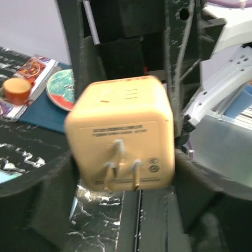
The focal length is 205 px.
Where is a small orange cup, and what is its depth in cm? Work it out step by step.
Location: (17, 89)
Edges: (12, 102), (20, 77)
Apparent size = √((20 - 12)² + (102 - 77)²) = 26 px
Actual size ≈ 6.9 cm
Distance from the camera = focal length × actual size / apparent size = 205 × 6.9 / 26 = 54.4 cm
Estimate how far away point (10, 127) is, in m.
0.493
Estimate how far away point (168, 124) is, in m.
0.105
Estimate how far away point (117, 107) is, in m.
0.105
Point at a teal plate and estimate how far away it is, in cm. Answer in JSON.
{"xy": [61, 86], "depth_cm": 62.8}
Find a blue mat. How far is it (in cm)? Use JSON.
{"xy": [45, 118], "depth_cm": 54.1}
